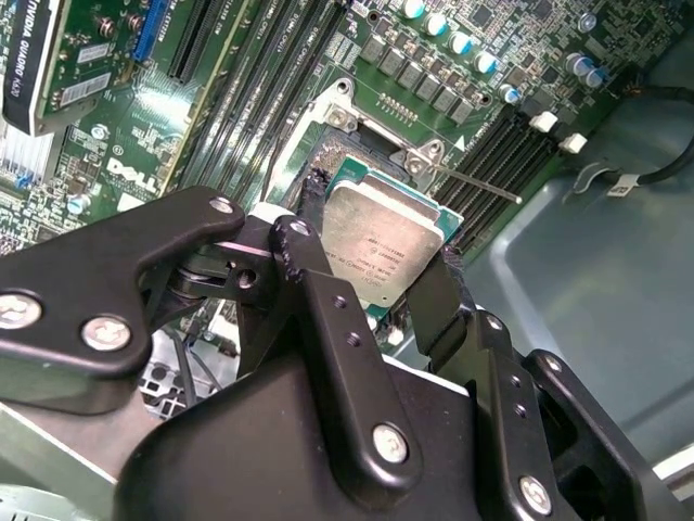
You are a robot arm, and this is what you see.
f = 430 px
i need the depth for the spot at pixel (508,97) 0.202 m
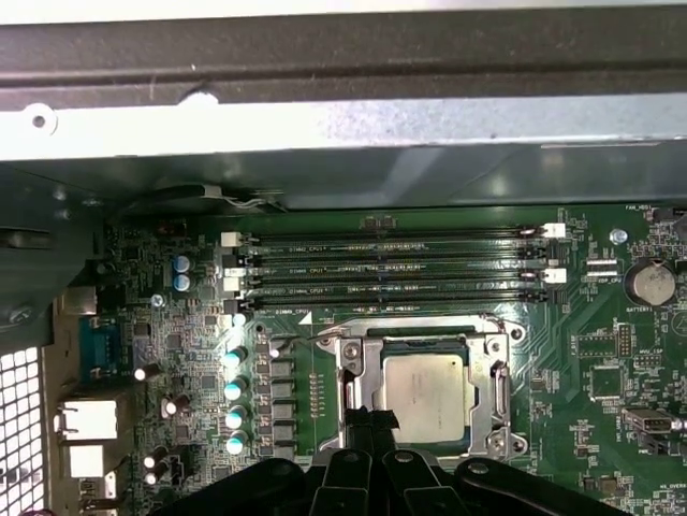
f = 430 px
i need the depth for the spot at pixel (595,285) 0.209 m
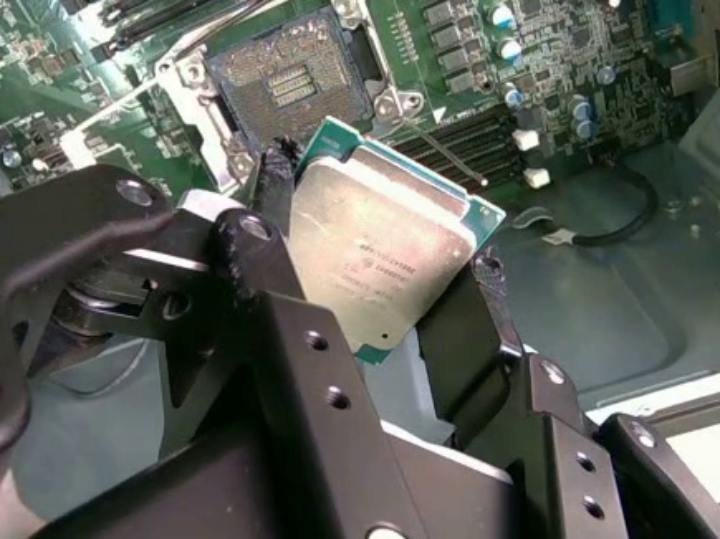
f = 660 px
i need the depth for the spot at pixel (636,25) 0.282 m
